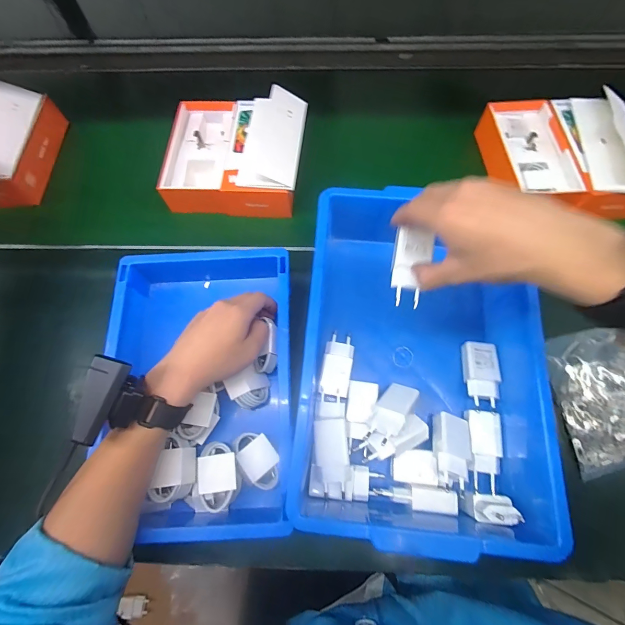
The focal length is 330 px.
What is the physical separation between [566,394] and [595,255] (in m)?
0.269

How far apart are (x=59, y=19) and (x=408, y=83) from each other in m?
1.078

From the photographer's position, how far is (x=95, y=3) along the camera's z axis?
100.8cm

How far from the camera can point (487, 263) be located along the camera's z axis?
24.7 centimetres

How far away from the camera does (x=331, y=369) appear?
1.305ft

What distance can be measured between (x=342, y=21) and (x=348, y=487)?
1.336 m

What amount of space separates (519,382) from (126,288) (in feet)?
1.521

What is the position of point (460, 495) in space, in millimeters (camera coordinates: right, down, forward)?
(151, 187, 338)

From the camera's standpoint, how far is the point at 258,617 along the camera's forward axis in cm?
43.4

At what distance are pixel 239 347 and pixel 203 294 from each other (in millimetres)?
157

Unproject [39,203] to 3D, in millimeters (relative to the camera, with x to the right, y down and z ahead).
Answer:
(-441, -176, 537)

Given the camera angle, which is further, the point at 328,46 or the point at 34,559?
the point at 328,46

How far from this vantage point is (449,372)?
1.377 ft

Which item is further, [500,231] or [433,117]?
[433,117]

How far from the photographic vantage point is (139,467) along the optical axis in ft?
0.986

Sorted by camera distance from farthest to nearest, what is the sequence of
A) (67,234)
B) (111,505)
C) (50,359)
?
(67,234), (50,359), (111,505)

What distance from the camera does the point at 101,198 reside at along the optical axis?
0.605 metres

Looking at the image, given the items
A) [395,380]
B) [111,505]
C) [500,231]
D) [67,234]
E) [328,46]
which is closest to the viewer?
[500,231]

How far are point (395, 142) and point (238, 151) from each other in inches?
28.07

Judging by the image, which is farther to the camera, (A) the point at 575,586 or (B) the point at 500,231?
(A) the point at 575,586

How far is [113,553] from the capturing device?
0.282m

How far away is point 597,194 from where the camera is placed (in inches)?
17.47

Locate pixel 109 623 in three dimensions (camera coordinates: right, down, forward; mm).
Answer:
(-168, 258, 276)
